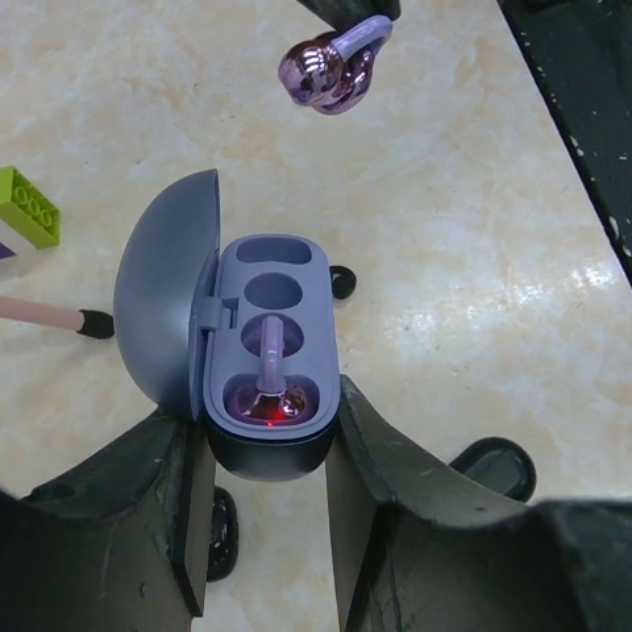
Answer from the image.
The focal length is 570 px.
A gripper closing on the pale purple charging case needs an opening of about five centimetres.
